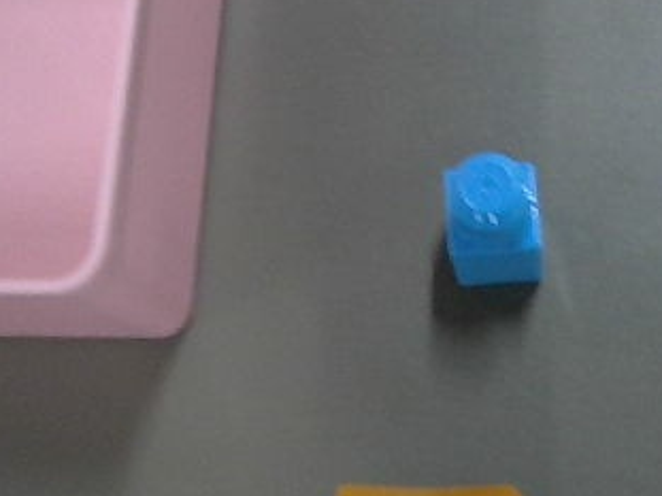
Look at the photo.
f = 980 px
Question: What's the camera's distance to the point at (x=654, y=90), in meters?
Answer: I'd say 0.373 meters.

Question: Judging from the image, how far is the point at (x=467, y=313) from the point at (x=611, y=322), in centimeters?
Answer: Straight line: 5.1 centimeters.

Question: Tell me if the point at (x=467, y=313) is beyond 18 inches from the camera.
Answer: no

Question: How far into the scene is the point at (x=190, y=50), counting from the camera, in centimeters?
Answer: 37.2 centimeters, roughly.

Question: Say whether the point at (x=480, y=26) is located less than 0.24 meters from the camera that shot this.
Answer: no

